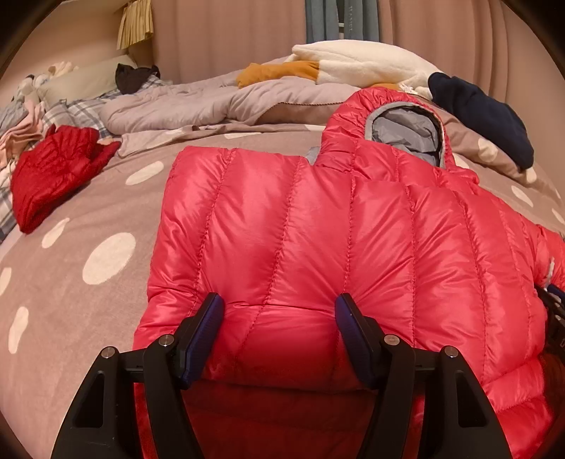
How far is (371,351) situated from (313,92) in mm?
422

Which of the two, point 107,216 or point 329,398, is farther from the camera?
point 107,216

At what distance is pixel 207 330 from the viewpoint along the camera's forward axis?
8.7 centimetres

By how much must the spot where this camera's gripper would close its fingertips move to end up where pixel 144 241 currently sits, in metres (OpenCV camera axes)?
(-0.131, -0.036, 0.049)

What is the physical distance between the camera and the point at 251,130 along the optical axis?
365mm

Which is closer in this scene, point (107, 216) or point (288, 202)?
point (288, 202)

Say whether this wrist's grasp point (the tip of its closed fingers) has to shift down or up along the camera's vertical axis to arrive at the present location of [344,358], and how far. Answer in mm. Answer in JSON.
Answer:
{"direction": "down", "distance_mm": 22}

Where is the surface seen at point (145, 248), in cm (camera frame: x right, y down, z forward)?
(-12.6, 0.5, 17.3)

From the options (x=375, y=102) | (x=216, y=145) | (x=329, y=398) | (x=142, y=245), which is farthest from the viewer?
(x=216, y=145)

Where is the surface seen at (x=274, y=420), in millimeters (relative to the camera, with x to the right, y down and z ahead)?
(-4, 90, 84)

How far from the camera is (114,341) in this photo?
0.107m

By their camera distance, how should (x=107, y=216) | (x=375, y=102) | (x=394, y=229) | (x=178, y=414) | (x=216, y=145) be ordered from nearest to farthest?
(x=178, y=414)
(x=394, y=229)
(x=107, y=216)
(x=375, y=102)
(x=216, y=145)

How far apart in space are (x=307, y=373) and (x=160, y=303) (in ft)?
0.285

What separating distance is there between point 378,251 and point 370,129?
21.7 centimetres

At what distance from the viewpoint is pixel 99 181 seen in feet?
0.990

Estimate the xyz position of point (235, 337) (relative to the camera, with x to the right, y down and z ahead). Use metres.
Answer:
(-0.023, 0.047, 0.099)

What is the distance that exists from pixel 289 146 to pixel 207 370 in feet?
0.993

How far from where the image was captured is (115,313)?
0.406 ft

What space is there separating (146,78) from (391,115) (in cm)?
125.2

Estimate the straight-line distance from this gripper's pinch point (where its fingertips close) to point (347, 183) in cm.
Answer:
8.4

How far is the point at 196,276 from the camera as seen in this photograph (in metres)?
0.116

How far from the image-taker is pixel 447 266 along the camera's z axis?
103 mm

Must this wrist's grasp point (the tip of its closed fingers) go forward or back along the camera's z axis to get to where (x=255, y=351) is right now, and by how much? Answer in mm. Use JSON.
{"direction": "back", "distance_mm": 35}

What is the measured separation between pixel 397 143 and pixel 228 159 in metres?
0.236

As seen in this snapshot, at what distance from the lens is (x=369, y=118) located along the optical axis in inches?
10.06

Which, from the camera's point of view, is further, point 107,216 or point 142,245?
point 107,216

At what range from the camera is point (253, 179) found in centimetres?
12.8
